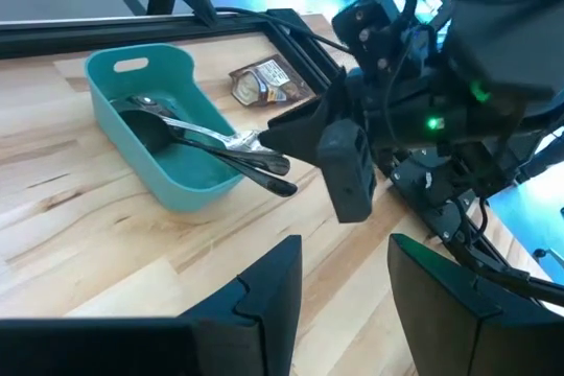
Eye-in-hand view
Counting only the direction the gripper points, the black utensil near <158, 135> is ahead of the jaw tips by 21.7 centimeters.
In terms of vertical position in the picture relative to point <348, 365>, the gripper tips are further up.
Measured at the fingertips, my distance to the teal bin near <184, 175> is 26.3 centimeters.
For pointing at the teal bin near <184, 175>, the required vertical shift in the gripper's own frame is down.
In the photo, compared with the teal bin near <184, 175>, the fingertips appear lower.
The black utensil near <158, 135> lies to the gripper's left.
